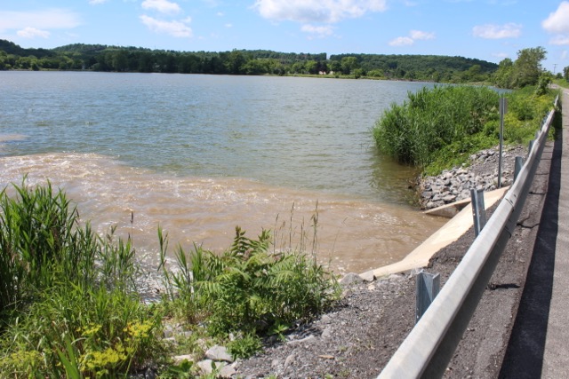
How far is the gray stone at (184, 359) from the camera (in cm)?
462.9
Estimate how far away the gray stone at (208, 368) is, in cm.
433.2
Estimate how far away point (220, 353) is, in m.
4.570
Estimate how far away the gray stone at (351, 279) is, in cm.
668.0
